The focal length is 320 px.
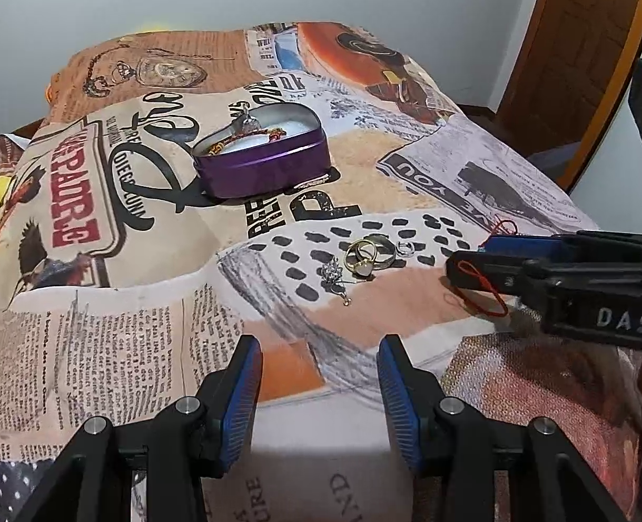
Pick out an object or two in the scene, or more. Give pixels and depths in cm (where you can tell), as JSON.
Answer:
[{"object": "printed bedspread", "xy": [110, 334], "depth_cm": 14.5}, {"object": "small silver charm", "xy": [334, 276], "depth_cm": 16.2}, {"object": "purple heart-shaped tin", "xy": [263, 157], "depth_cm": 20.0}, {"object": "wooden door", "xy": [579, 28]}]

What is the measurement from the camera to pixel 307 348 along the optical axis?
0.428 ft

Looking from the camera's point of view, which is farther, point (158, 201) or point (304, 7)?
point (304, 7)

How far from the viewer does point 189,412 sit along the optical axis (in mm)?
72

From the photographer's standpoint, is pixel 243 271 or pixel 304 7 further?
pixel 304 7

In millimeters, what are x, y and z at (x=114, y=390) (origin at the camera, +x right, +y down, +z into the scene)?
(-100, 63, 125)

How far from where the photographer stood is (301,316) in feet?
0.467

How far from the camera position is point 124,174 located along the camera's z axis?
233 mm

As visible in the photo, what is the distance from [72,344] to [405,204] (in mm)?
222

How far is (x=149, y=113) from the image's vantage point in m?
0.323

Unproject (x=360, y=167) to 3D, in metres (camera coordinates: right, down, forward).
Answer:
(0.029, -0.069, 0.230)

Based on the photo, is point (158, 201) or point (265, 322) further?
point (158, 201)

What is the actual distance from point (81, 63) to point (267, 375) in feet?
2.036

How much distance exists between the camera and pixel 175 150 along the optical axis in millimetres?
257

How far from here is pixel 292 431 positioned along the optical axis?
10.2 centimetres

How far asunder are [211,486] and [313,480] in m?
0.035

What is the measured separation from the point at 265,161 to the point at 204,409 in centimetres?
16.3

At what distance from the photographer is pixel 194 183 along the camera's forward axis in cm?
24.3
